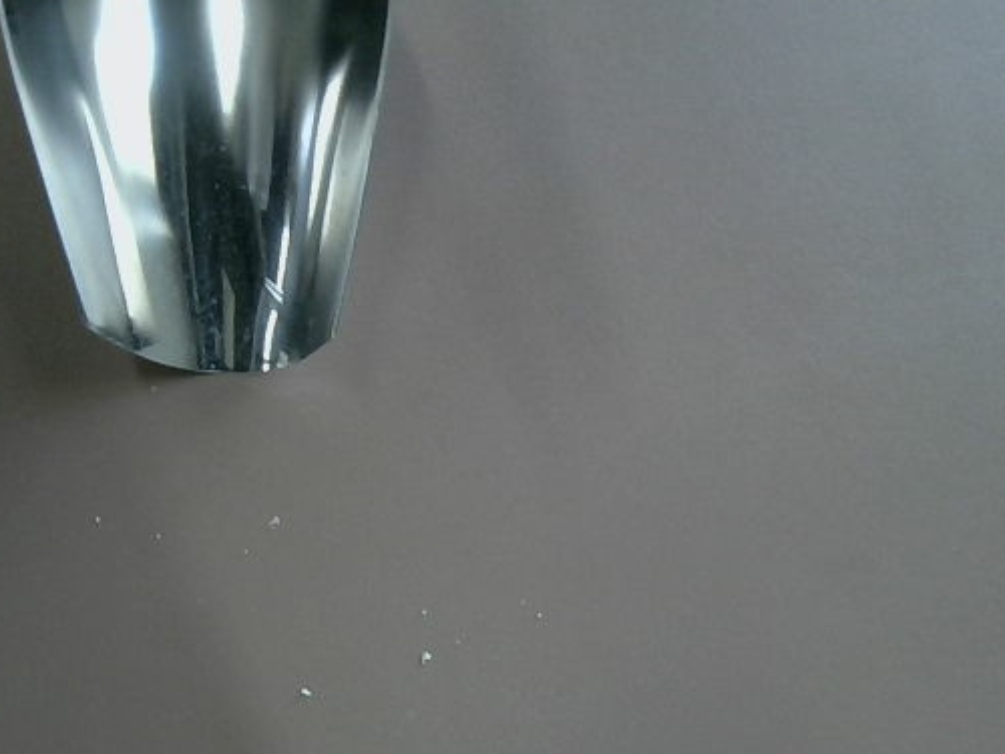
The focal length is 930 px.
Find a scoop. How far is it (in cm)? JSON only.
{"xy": [202, 115], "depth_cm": 24.4}
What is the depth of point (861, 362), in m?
0.29
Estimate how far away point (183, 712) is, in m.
0.29
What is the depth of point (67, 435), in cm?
27.7
